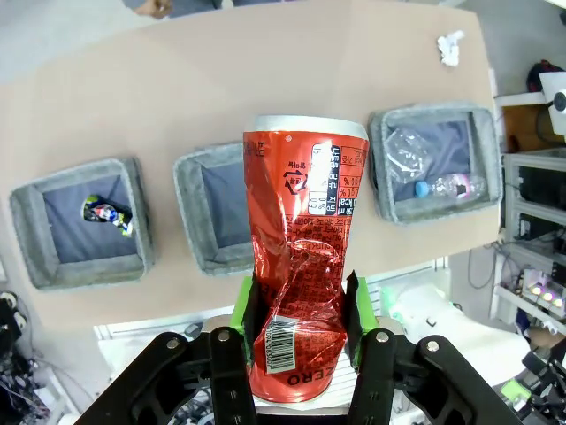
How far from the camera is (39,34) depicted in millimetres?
1174

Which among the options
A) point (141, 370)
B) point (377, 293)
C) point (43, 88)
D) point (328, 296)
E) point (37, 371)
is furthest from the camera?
point (37, 371)

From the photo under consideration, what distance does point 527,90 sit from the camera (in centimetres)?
162.0

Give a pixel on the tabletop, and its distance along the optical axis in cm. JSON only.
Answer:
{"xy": [222, 88], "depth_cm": 56.2}

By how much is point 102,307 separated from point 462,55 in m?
1.01

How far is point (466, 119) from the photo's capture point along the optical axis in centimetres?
62.8

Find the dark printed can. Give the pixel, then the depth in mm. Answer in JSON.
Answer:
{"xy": [108, 215], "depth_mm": 530}

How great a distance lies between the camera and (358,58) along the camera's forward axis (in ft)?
1.92

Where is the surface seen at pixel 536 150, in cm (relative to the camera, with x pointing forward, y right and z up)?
(159.2, 160.1, 42.6)

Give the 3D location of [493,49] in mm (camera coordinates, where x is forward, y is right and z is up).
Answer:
(1527, 1295, 1056)

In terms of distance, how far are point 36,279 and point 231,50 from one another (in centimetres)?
60.7

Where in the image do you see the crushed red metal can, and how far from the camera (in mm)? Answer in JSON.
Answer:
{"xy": [301, 258], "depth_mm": 119}

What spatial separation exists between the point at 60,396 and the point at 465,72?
2775 mm

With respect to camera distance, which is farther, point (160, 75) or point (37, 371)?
point (37, 371)

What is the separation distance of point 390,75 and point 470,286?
1729 millimetres

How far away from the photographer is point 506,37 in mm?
1522

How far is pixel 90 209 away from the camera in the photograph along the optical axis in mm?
521

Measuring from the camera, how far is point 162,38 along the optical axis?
0.52 m

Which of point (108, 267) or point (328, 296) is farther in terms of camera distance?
point (108, 267)

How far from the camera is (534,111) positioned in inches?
60.28

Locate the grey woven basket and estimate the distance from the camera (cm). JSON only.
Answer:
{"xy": [31, 231], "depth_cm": 52.5}
